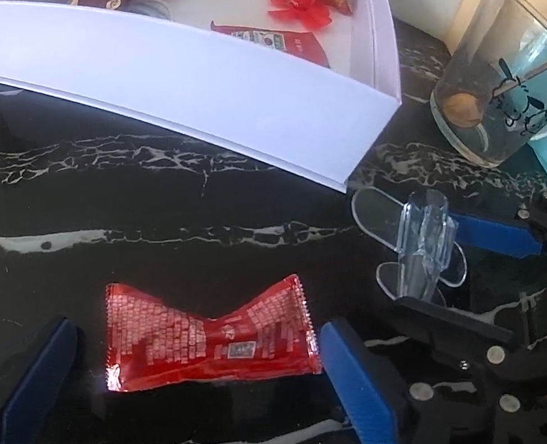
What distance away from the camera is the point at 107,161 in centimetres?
13.9

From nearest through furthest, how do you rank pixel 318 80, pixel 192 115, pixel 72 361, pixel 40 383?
pixel 40 383 → pixel 72 361 → pixel 318 80 → pixel 192 115

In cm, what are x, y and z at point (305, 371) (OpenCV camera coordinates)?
(1.3, 5.2, 11.4)

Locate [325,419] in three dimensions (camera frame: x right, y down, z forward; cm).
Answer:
(2.3, 7.4, 11.6)

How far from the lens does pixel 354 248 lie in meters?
0.15

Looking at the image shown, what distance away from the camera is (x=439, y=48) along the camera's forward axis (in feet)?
0.95

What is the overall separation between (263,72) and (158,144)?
0.201ft

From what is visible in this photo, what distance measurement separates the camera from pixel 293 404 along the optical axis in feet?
0.38

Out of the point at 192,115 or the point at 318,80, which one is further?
the point at 192,115

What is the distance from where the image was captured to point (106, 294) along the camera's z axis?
0.11 metres

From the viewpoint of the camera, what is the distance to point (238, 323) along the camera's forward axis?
113 millimetres

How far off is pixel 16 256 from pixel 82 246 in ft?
0.10

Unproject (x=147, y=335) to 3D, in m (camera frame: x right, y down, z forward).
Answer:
(-0.040, 0.037, 0.102)

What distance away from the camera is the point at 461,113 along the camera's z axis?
0.19 metres

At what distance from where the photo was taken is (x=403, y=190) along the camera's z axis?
178 millimetres

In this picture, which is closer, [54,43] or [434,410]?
[434,410]

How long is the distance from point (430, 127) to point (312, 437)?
198 mm

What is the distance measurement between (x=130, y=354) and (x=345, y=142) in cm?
11.4

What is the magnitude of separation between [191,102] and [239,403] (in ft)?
0.40

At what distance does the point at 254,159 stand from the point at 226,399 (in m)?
0.10

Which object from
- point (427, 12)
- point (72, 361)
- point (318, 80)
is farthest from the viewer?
point (427, 12)

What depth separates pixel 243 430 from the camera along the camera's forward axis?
0.11 m

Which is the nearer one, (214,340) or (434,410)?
(434,410)
